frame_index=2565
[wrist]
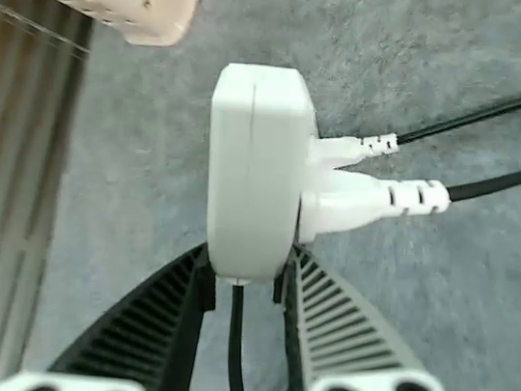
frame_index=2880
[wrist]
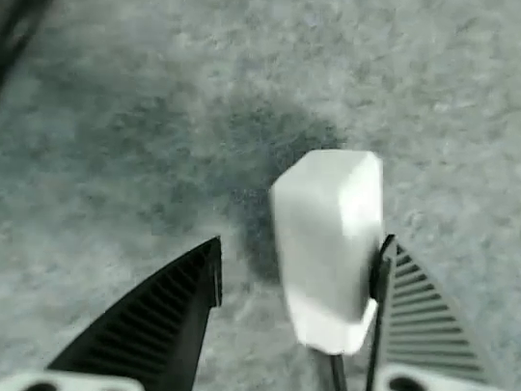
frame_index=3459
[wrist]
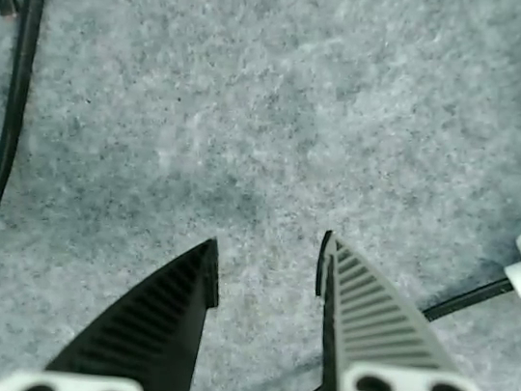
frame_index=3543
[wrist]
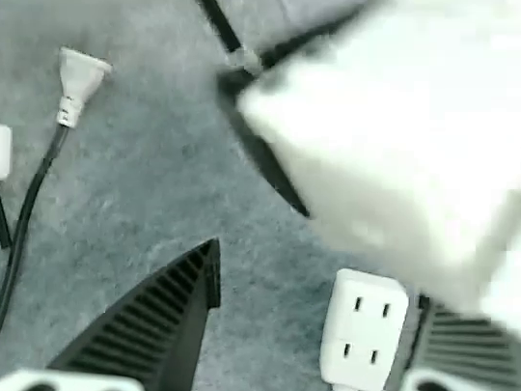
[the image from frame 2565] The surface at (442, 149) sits 7 in from the camera.
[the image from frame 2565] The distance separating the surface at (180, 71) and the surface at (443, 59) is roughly 6 in.
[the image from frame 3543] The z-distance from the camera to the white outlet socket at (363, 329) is 7 in.
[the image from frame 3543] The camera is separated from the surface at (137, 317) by 4 in.
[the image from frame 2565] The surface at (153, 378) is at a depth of 3 in.
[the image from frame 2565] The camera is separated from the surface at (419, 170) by 7 in.
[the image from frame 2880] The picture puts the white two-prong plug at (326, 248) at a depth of 4 in.
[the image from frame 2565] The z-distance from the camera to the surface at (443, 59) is 7 in.
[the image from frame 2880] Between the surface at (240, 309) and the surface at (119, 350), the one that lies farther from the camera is the surface at (240, 309).
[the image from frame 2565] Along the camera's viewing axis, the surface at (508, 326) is 6 in out.
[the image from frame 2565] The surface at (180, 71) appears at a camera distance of 11 in.
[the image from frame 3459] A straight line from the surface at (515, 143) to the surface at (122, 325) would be 5 in long.
